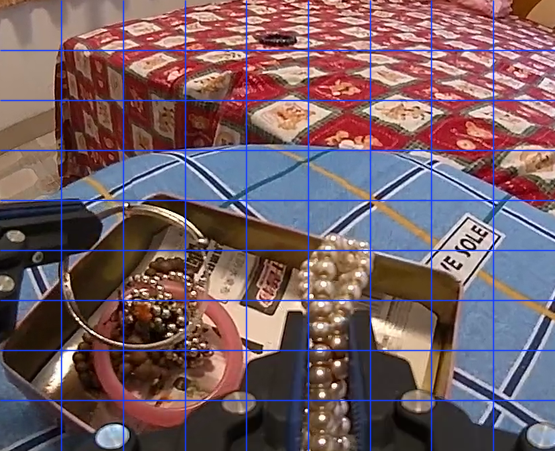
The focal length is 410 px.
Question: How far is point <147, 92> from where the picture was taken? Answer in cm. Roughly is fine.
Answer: 67 centimetres.

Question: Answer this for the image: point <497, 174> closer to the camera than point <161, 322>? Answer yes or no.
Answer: No.

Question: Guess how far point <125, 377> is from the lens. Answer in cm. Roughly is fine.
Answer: 19 centimetres.

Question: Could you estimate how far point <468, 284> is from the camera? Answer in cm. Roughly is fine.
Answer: 25 centimetres.

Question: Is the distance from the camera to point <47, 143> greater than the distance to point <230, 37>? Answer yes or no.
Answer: Yes.

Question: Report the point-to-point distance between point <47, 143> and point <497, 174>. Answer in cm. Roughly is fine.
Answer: 191 centimetres.

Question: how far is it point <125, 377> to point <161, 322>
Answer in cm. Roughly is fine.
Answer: 4 centimetres.

